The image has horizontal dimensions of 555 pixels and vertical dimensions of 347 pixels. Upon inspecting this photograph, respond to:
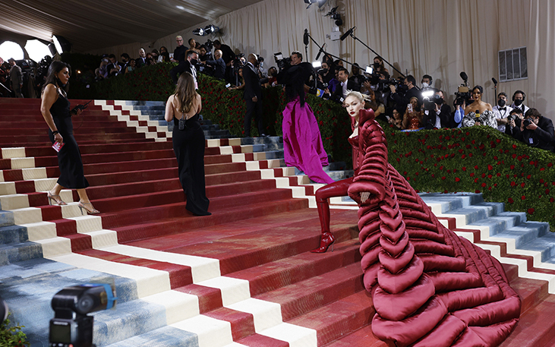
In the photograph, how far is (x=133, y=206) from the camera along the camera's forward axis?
5.24 meters

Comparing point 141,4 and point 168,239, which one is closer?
point 168,239

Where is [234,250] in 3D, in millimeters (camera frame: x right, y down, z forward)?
(-349, 630, 3840)

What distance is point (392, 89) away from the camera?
8889 mm

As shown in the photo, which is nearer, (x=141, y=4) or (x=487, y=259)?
(x=487, y=259)

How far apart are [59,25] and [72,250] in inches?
596

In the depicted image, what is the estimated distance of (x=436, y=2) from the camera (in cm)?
1056

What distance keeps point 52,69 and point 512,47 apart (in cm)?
874

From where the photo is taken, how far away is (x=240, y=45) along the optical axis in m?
15.6

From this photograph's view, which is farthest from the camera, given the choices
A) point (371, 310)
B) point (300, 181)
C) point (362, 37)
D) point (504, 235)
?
point (362, 37)

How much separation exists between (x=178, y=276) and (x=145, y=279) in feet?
0.84

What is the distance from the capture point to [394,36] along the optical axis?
37.5ft

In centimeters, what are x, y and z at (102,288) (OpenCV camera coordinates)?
(-54, 35, 144)

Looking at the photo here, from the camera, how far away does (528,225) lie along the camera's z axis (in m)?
6.13

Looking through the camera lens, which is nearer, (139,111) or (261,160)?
(261,160)

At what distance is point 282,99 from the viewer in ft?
28.9

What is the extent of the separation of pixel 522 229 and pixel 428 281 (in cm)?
349

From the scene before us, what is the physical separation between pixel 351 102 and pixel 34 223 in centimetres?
309

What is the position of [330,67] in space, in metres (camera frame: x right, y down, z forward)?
(1.14, -2.26, 9.92)

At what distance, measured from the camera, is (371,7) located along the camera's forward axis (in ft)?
38.9

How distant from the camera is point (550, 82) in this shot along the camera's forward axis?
9.06 m

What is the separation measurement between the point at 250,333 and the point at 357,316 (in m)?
0.80

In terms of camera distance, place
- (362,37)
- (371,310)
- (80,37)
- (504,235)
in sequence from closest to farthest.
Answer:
(371,310) → (504,235) → (362,37) → (80,37)
